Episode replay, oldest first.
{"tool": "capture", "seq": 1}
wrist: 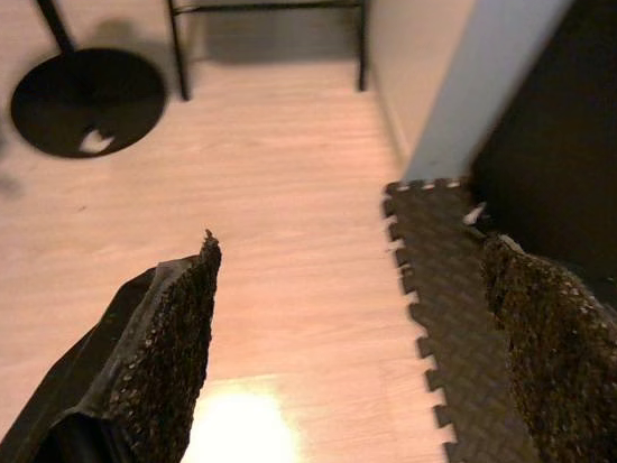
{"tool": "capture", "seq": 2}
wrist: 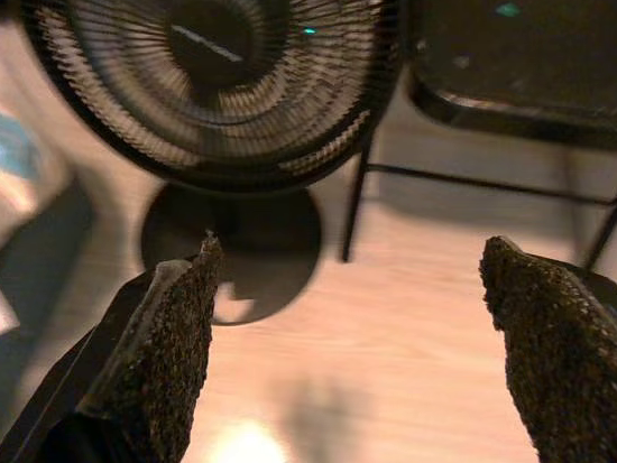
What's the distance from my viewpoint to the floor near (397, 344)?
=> It's 742 millimeters away.
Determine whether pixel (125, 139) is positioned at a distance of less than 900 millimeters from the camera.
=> Yes.
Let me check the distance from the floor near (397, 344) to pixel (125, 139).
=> It's about 517 millimeters.
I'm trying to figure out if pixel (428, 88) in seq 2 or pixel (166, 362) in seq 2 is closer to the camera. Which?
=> Pixel (166, 362) in seq 2.
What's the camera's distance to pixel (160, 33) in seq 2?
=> Roughly 401 millimeters from the viewpoint.
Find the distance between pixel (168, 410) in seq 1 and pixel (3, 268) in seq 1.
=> Roughly 911 millimeters.
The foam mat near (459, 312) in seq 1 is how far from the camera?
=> Roughly 816 millimeters.
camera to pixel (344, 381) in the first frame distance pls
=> Around 759 millimeters.
